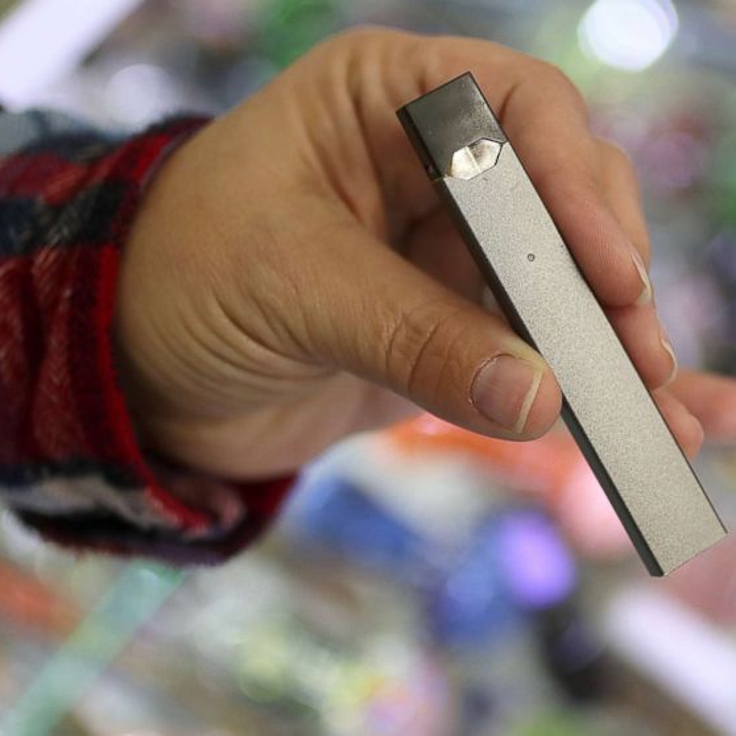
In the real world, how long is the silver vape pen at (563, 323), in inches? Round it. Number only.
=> 4
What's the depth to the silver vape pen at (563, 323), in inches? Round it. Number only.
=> 11
